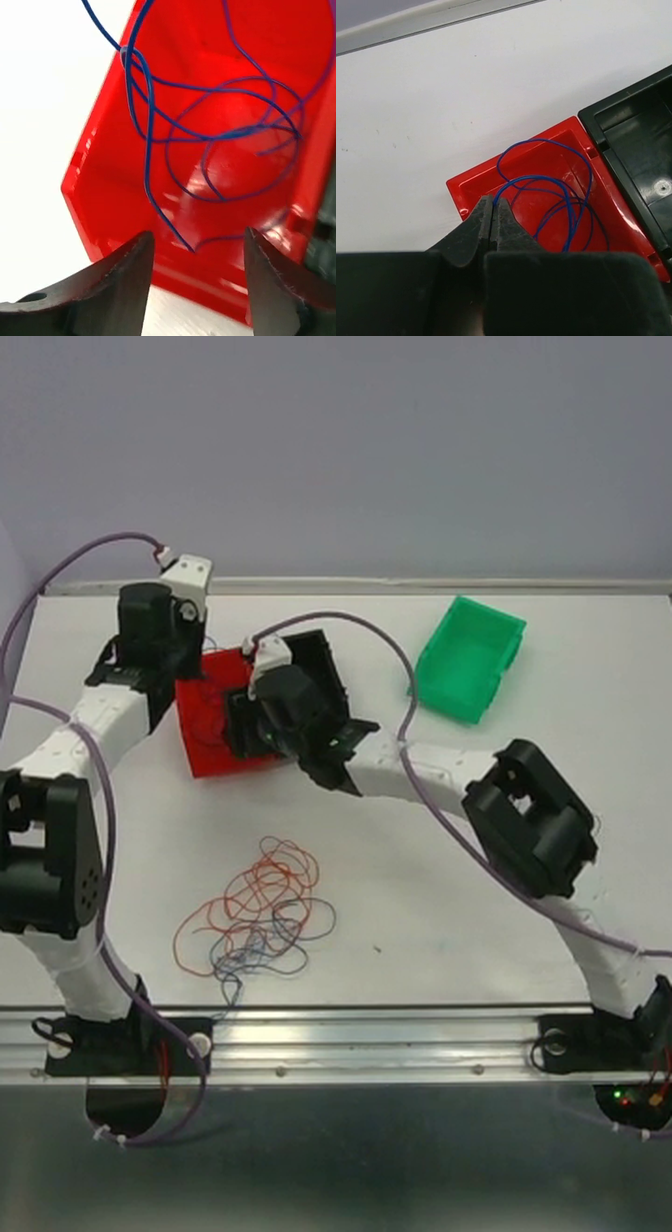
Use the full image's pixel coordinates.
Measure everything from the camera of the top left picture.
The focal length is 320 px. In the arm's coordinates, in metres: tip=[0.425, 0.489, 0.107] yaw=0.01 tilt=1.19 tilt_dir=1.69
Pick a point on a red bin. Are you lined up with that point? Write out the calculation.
Red bin: at (110, 161)
Where the gripper would land if lowered straight down: (227, 253)
Offset right in the image ~ -0.048 m
Offset up in the image ~ 0.041 m
Image right, in the arm's axes = (cos(yaw), sin(yaw)) = (cos(0.01), sin(0.01)) = (1.000, 0.010)
Image up, in the arm's axes = (-sin(yaw), cos(yaw)) = (-0.010, 1.000)
Move = offset right * image right + offset up * image up = -0.048 * (1.000, 0.010) + 0.041 * (-0.010, 1.000) = (-0.048, 0.041) m
Goal = tip + move = (0.425, 0.489) + (-0.048, 0.041) = (0.377, 0.530) m
Distance to move = sqrt((-0.048)**2 + 0.041**2) = 0.063 m
Lined up (within 0.02 m)? 0.063 >= 0.02, so no
